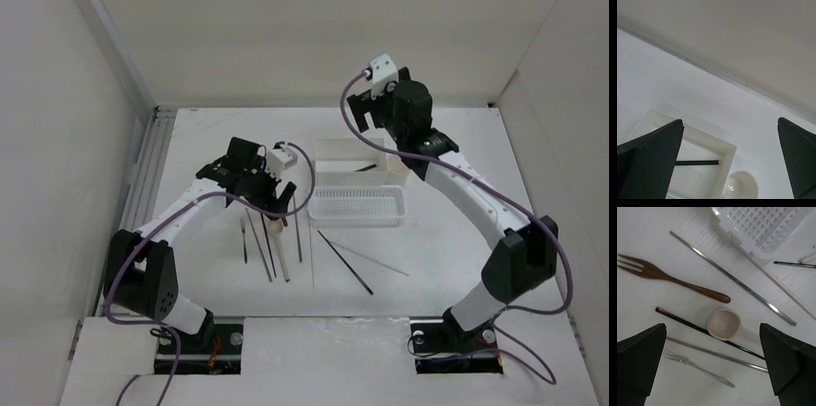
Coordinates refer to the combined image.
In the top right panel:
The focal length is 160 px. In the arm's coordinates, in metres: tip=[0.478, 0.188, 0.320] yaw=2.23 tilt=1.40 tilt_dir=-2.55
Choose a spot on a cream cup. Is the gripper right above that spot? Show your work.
Cream cup: pixel (741, 186)
Going straight down, the gripper lands at: (691, 166)
Gap right in the image ≈ 0.127 m
Gap up in the image ≈ -0.042 m
Image right, in the arm's axes = (cos(yaw), sin(yaw)) = (cos(2.23), sin(2.23)) = (-0.612, 0.790)
Image up, in the arm's axes = (-sin(yaw), cos(yaw)) = (-0.790, -0.612)
Move = gap right · image right + gap up · image up = 0.127 · (-0.612, 0.790) + (-0.042) · (-0.790, -0.612) = (-0.045, 0.126) m
Target = tip + move = (0.478, 0.188) + (-0.045, 0.126) = (0.433, 0.314) m
Distance to move = √((-0.045)² + 0.126²) = 0.134 m
Lined up (within 0.02 m)? 0.134 ≥ 0.02, so no
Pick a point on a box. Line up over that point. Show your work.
Box: pixel (726, 145)
Going straight down, the gripper lands at: (691, 166)
Gap right in the image ≈ 0.064 m
Gap up in the image ≈ 0.037 m
Image right, in the arm's axes = (cos(yaw), sin(yaw)) = (cos(2.23), sin(2.23)) = (-0.612, 0.790)
Image up, in the arm's axes = (-sin(yaw), cos(yaw)) = (-0.790, -0.612)
Move = gap right · image right + gap up · image up = 0.064 · (-0.612, 0.790) + 0.037 · (-0.790, -0.612) = (-0.068, 0.028) m
Target = tip + move = (0.478, 0.188) + (-0.068, 0.028) = (0.410, 0.216) m
Distance to move = √((-0.068)² + 0.028²) = 0.074 m
Lined up before the move (within 0.02 m)? 0.074 ≥ 0.02, so no
